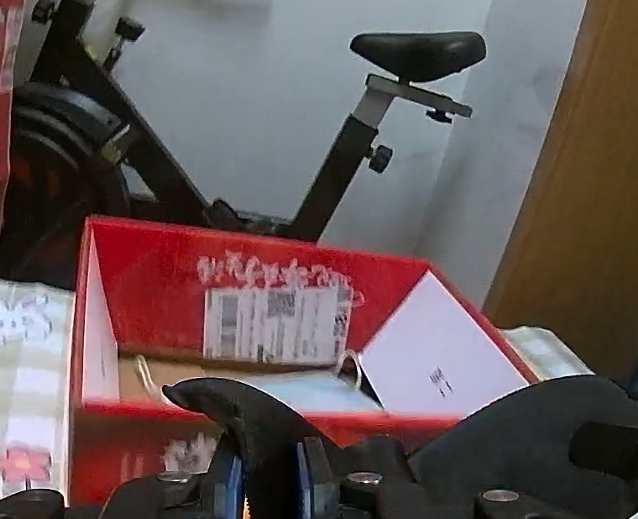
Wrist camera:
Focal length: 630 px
### Looking at this photo, what's the depth of the exercise bike at pixel <143, 136>?
Approximately 45.5 inches

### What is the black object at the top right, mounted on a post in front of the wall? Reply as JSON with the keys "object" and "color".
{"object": "bike saddle", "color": "black"}

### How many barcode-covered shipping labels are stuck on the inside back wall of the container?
There is one label there.

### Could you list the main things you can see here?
I can see an open red box with a label and a pale blue item inside, an exercise bike, a checked cloth with a flower pattern, a brown wooden panel, a pale wall and the black gripper.

